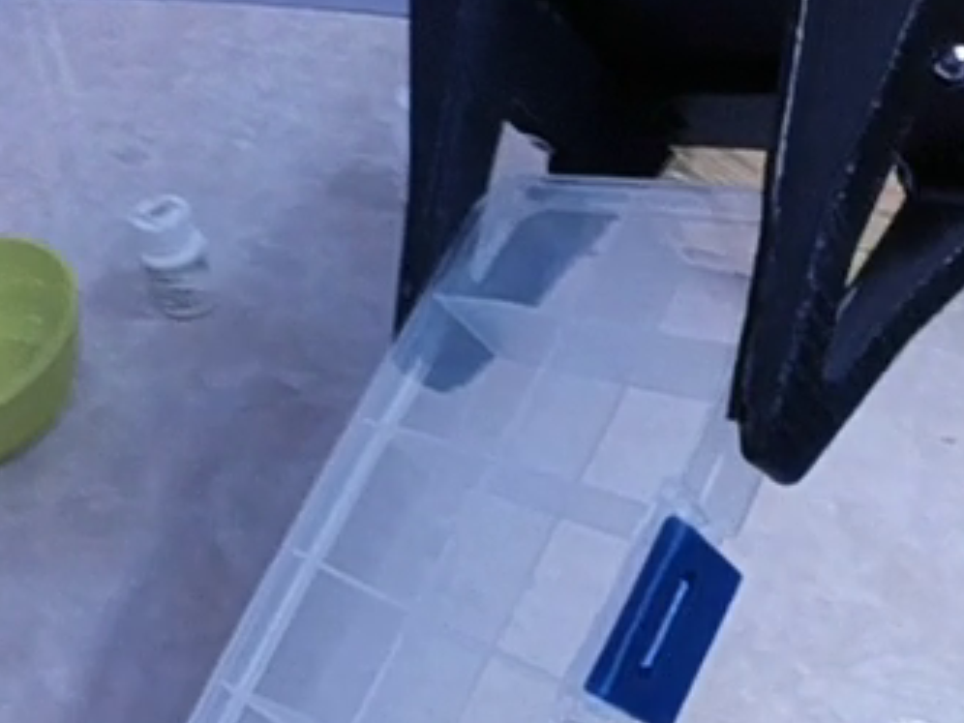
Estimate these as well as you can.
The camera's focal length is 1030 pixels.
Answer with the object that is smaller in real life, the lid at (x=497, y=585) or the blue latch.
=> The blue latch
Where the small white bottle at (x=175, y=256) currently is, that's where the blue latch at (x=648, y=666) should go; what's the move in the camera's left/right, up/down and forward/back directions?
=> 0.16 meters to the left, 0.10 meters up, 0.30 meters forward
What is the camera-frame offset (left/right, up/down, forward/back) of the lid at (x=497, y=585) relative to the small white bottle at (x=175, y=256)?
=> 0.14 meters to the right, 0.09 meters down, 0.29 meters back
